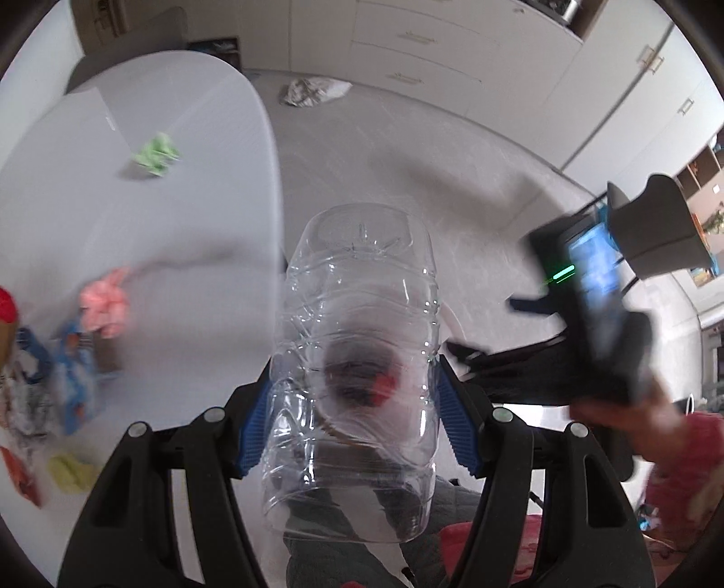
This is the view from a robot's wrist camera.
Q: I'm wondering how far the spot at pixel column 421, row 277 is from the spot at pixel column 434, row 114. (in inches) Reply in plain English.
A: The distance is about 68.9 inches.
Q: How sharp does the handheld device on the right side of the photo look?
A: Blurry, as if moving
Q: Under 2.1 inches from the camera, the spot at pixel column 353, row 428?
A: no
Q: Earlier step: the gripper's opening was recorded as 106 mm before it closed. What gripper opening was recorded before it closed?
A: The recorded gripper opening was 106 mm.
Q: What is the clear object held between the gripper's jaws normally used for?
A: Holding drinks or other liquids
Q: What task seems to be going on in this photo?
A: Clearing up rubbish
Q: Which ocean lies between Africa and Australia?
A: The Indian Ocean
